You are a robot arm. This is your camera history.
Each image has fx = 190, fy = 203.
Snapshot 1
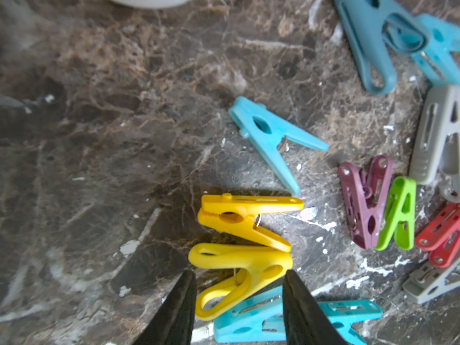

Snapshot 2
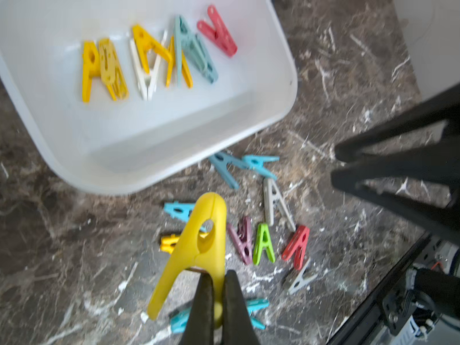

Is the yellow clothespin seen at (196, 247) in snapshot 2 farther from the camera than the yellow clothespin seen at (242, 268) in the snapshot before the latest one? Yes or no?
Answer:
no
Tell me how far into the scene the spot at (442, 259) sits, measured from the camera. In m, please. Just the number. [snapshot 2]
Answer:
0.432
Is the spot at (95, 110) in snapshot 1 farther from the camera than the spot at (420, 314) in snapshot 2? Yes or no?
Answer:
no
